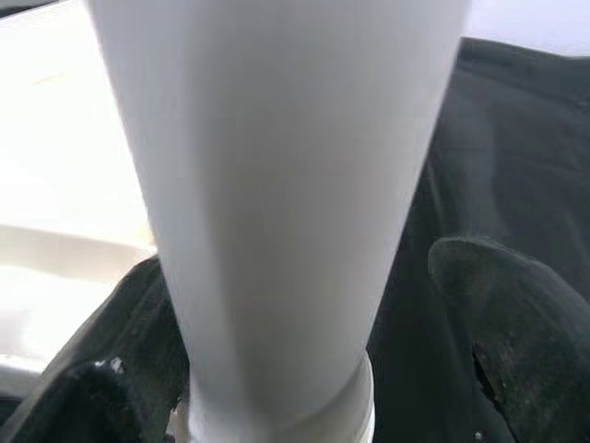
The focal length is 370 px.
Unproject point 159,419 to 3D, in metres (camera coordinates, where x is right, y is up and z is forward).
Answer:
(-0.023, -0.034, 0.062)

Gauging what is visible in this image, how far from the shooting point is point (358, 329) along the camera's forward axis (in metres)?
0.063

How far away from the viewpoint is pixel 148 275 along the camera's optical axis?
0.069 meters

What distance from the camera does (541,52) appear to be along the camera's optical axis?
18.10 inches

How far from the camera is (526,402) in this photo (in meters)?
0.063

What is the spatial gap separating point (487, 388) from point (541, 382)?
0.045 ft

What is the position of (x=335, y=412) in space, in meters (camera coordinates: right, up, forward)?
(0.008, -0.036, 0.069)

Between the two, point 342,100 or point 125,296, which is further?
point 125,296

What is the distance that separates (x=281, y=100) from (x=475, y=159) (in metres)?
0.288

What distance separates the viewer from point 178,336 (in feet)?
0.221

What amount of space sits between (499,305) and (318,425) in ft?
0.134

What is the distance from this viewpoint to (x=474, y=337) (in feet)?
0.253

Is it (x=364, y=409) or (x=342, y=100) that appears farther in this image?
(x=364, y=409)

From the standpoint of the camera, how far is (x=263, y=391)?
6.2 centimetres

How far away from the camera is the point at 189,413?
0.075m

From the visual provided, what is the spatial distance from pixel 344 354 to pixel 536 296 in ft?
0.116

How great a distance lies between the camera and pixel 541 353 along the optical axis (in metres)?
0.061

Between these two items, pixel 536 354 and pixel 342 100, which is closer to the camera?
pixel 342 100

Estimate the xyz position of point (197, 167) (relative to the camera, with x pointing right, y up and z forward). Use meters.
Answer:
(-0.012, 0.006, 0.047)
